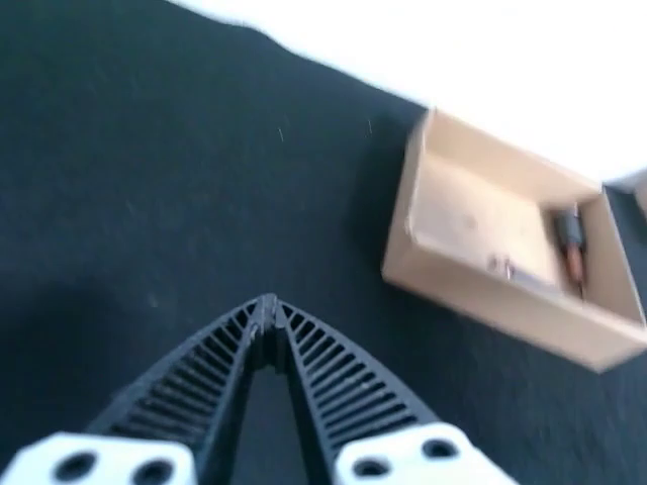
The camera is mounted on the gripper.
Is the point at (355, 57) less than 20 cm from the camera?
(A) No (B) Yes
(A)
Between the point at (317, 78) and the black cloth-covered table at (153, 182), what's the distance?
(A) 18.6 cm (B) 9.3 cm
(A)
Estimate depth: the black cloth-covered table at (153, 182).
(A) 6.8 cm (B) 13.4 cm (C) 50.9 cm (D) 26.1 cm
(D)
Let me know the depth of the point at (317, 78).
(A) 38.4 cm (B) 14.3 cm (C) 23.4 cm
(A)
